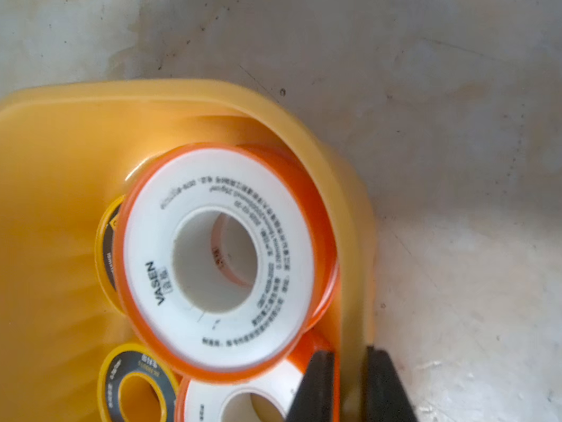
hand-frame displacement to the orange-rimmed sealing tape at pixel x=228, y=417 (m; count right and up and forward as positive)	[-0.04, -0.06, 0.02]
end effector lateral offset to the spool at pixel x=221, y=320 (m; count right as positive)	-0.04
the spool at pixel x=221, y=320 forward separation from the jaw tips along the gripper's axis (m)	0.02
